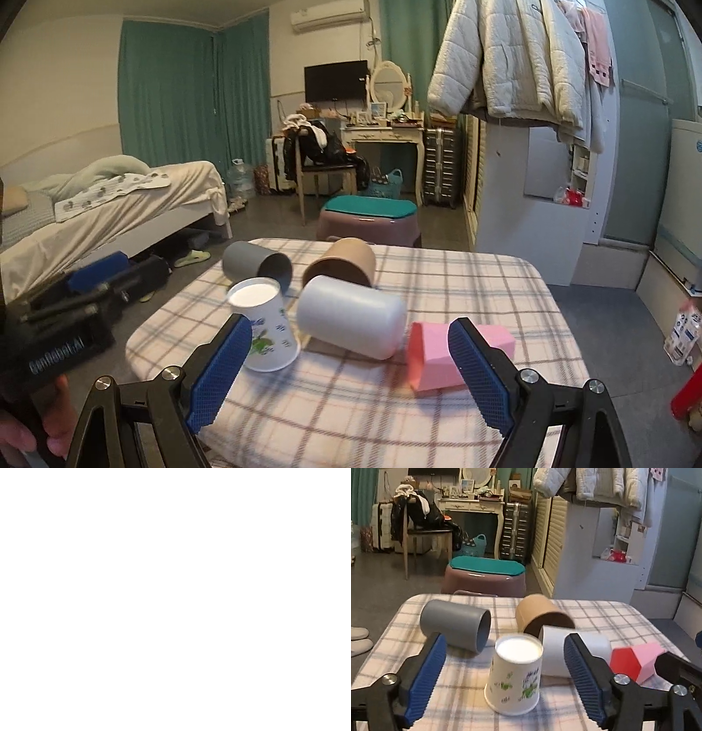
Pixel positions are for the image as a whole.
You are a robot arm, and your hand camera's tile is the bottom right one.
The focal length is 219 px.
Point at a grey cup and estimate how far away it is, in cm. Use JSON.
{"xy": [455, 629], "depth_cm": 31.1}
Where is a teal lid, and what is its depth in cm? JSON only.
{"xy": [487, 566], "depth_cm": 90.1}
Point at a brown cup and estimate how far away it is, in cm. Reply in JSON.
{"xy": [543, 616], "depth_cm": 32.9}
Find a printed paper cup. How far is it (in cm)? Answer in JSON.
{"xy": [515, 678], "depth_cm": 21.4}
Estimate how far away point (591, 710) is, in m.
0.072
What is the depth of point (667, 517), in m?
1.247
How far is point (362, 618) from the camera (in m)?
1.188
